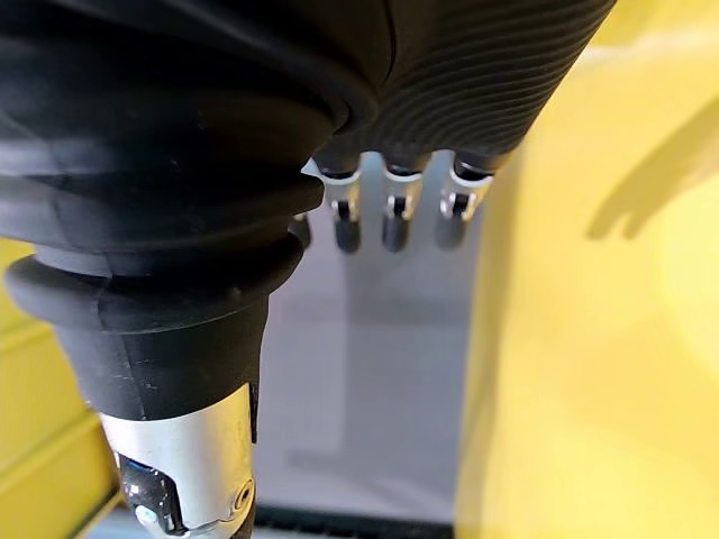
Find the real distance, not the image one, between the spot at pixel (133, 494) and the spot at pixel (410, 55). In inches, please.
Close to 4.7 in.
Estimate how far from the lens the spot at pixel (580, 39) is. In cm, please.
Its depth is about 6.2 cm.
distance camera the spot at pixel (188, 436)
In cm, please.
The depth is 8.1 cm.
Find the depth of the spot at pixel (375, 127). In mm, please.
That's 86 mm.
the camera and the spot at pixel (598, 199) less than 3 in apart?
no
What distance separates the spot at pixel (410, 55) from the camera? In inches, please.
The camera is 2.4 in from the spot at pixel (410, 55).
